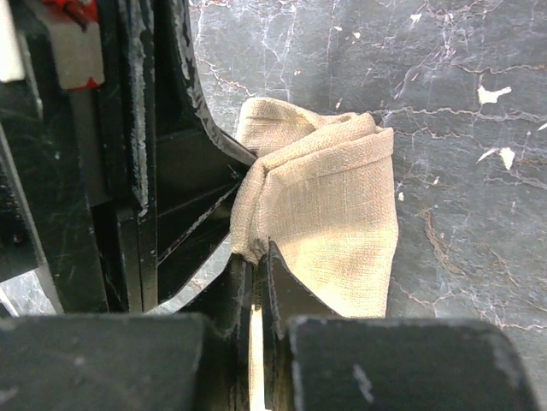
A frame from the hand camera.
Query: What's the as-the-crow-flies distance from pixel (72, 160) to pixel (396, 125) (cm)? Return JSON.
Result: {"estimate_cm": 13.8}
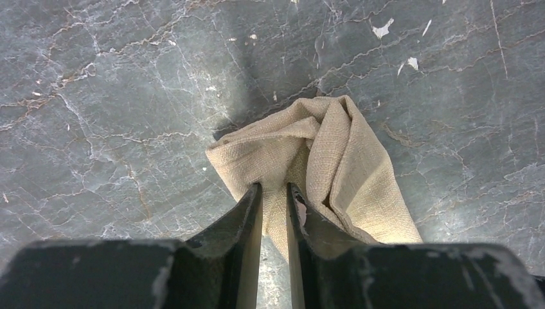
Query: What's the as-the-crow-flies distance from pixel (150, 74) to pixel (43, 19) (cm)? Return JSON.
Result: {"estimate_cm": 5.2}
